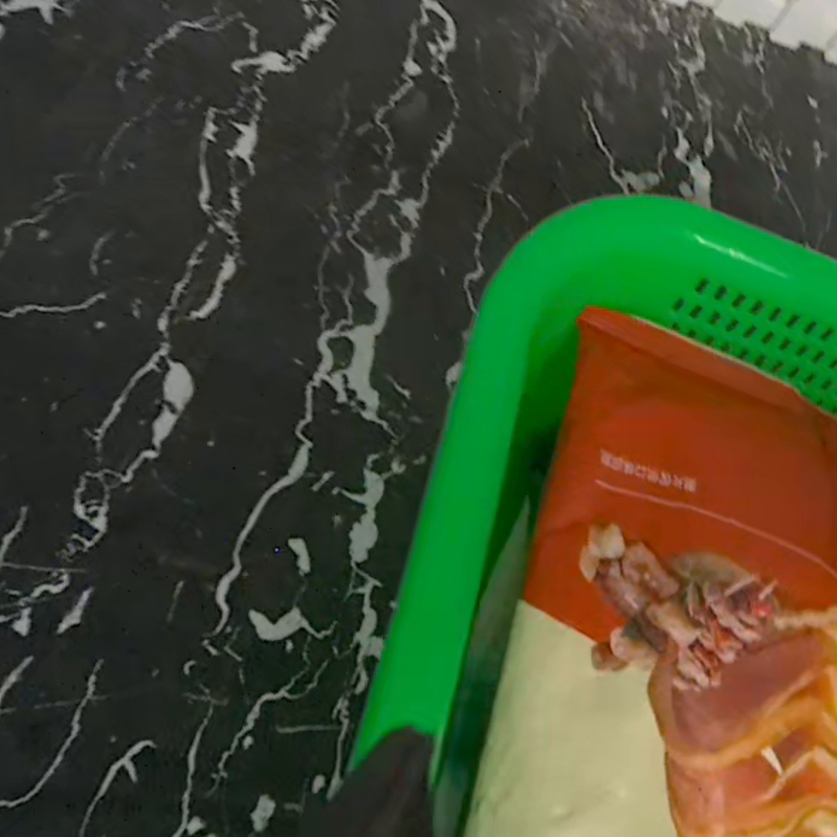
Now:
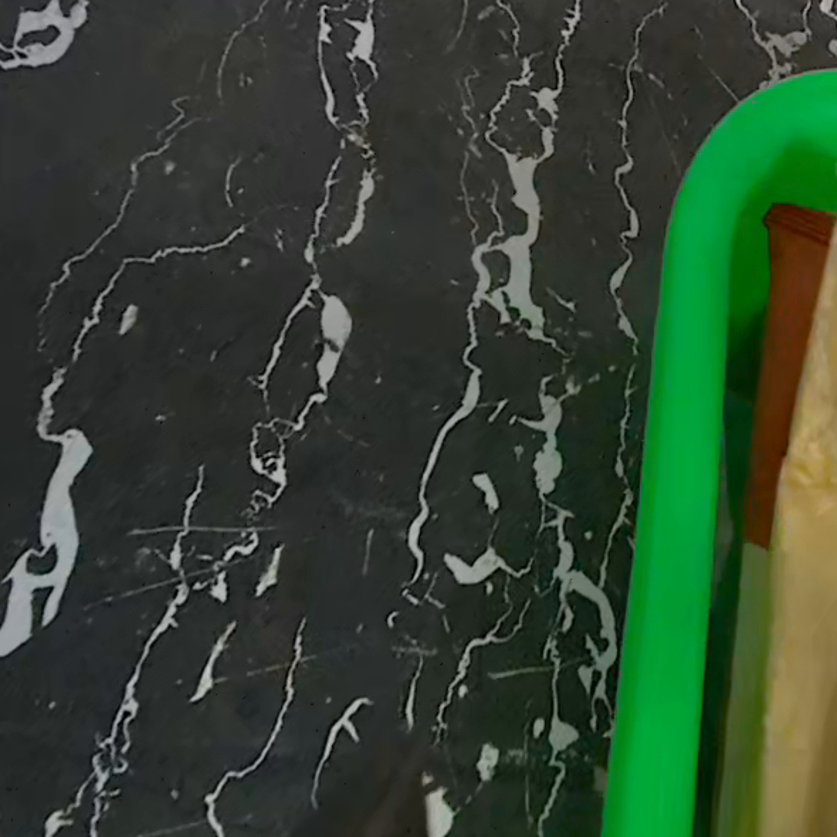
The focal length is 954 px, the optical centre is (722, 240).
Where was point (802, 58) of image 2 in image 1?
[649, 193]
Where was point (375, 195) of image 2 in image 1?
[234, 277]
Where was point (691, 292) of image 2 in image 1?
[488, 367]
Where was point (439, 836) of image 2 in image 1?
out of view
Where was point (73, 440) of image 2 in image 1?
out of view
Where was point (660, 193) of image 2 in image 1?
hidden
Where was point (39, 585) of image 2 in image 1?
out of view
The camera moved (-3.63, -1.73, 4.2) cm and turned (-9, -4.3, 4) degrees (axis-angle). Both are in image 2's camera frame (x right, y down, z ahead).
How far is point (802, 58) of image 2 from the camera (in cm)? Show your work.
Same point in image 1: (649, 193)
Lens distortion: small, but non-square pixels can throw off triangulation
Depth ~ 39.9 cm
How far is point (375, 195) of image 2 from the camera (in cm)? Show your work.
Same point in image 1: (234, 277)
Lens distortion: small
With the camera's turn undone = (234, 277) rotated by (9, 4.3, -4) degrees = (318, 159)
Parallax in x = 318 - 375 = -57 px
Pixels from centre = 318 - 722 = -404 px
Depth = (focal length * move right - pixels from centre * move ahead) / parallax = (954 * (-3.63) - (-404) * 4.2) / (-57) = (-3463.02 - (-1696.8)) / (-57) = -1766.22 / (-57) = 31.0 cm
